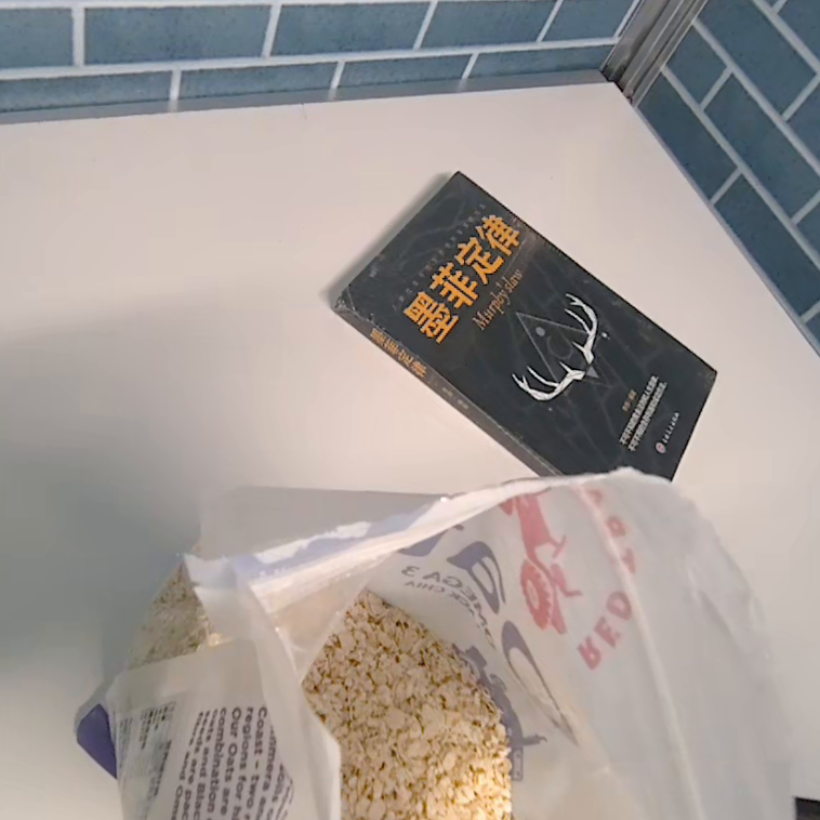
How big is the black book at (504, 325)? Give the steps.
Real span ≈ 21.0 cm
Edge pixels: (391, 237), (679, 462)
Span in the image = √((679 − 391)² + (462 − 237)²) = 365 px
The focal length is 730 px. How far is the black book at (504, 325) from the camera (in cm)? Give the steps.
Depth = focal length × real span / span in the image = 730 × 21.0 / 365 = 42.0 cm
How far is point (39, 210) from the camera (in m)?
0.391
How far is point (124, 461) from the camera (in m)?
0.338
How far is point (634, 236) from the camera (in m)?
0.530
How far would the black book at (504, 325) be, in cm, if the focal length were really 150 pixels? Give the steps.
Depth = focal length × real span / span in the image = 150 × 21.0 / 365 = 8.6 cm
